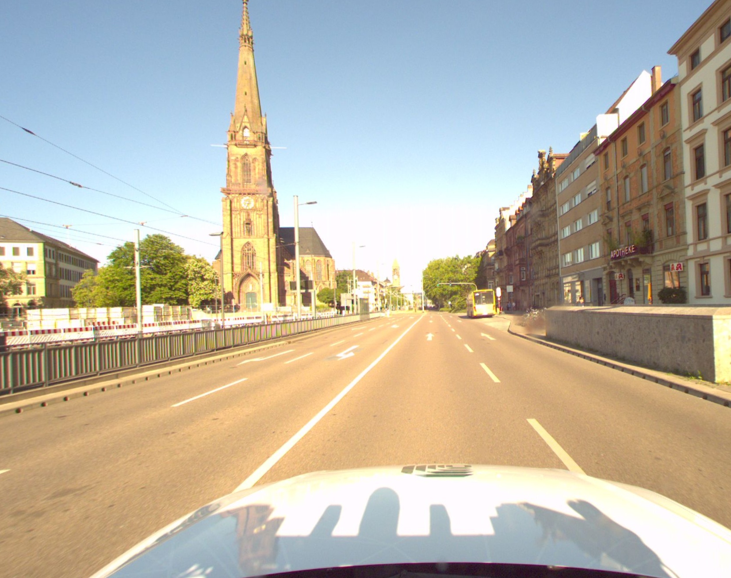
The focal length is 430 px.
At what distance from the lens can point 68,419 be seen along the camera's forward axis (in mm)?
7917

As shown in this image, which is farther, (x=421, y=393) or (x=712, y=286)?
(x=712, y=286)

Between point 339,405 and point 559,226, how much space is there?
50.3m

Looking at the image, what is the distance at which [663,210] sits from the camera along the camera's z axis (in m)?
26.5

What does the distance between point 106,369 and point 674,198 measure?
30532 millimetres

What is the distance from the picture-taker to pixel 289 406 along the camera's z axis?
7300 mm

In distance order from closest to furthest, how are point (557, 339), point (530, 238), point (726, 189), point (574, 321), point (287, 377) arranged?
point (287, 377) < point (574, 321) < point (557, 339) < point (726, 189) < point (530, 238)

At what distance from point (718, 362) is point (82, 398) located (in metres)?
12.7

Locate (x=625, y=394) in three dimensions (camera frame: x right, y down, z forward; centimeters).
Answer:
(443, 178, 666)

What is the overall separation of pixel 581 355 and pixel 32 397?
13161 millimetres

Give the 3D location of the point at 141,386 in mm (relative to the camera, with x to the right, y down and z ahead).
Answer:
(-5338, 2365, 11414)

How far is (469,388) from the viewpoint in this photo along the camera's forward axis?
7889 mm

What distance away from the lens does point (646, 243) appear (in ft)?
92.0

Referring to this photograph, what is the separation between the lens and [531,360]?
11.7 metres

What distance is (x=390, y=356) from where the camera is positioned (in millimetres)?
13647

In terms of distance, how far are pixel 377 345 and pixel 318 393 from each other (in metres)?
9.98

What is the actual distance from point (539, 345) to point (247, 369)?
1057 centimetres

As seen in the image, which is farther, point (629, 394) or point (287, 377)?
point (287, 377)

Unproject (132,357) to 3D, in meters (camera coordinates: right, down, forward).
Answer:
(-6.28, 1.89, 12.97)

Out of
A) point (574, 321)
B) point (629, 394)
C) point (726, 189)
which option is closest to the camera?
point (629, 394)

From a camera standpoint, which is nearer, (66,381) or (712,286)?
(66,381)

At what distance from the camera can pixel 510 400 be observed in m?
6.67

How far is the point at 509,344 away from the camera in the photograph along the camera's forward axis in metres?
16.9
